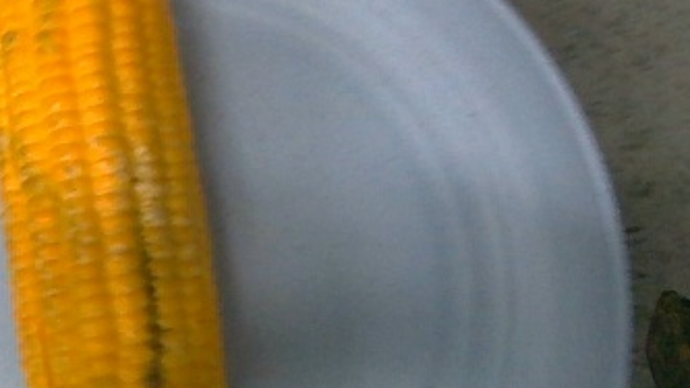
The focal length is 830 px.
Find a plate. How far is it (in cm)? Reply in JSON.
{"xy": [425, 295], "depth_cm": 21.4}
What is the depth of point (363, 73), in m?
0.226
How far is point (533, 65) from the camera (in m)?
0.202
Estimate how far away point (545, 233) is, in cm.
20.6
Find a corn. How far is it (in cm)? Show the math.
Location: (104, 216)
Endpoints: (13, 274), (208, 247)
Apparent span = sqrt((208 - 13)**2 + (274 - 247)**2) = 197 px
Real span ~ 4.3 cm
Depth = focal length * real span / apparent span = 830 * 4.3 / 197 = 18.1 cm
